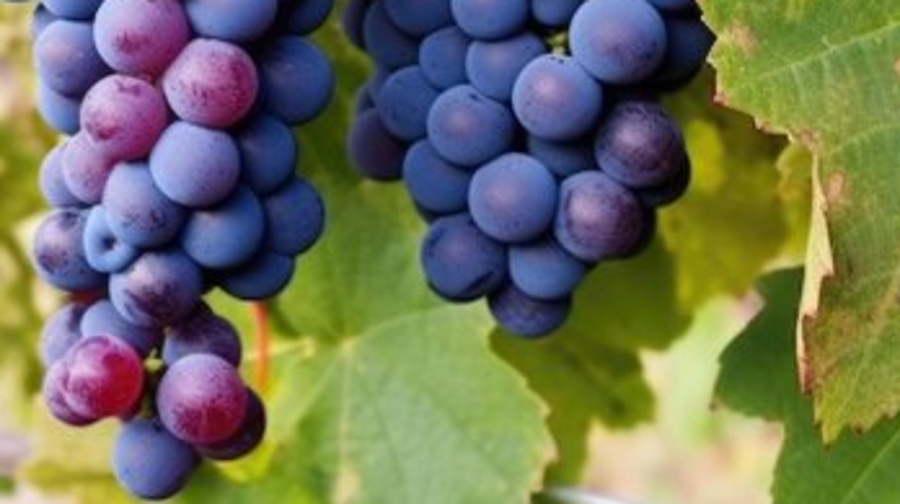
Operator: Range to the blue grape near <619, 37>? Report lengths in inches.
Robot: Roughly 18.3 in from the viewpoint.
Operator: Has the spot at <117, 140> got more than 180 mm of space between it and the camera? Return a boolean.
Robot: True
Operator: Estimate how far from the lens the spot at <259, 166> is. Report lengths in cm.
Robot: Maybe 45.7 cm.
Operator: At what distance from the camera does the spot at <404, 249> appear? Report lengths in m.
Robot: 0.585 m or so.
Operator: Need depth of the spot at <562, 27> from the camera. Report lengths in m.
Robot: About 0.480 m.
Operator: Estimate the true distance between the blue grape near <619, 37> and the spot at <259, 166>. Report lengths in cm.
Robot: About 7.0 cm apart.
